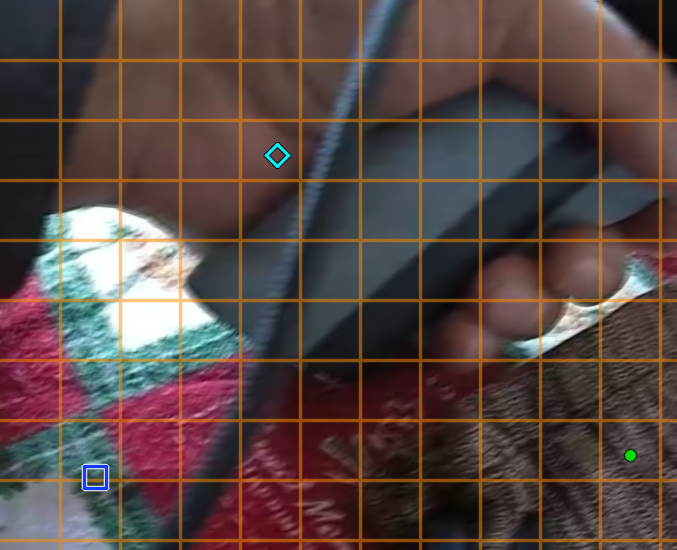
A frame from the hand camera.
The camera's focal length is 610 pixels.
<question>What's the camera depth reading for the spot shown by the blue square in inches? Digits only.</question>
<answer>4.2</answer>
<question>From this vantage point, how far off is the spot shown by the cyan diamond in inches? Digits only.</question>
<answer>3.9</answer>
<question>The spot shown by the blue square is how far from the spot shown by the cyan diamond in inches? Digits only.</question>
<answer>2.7</answer>
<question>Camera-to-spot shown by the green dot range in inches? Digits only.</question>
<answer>5.0</answer>
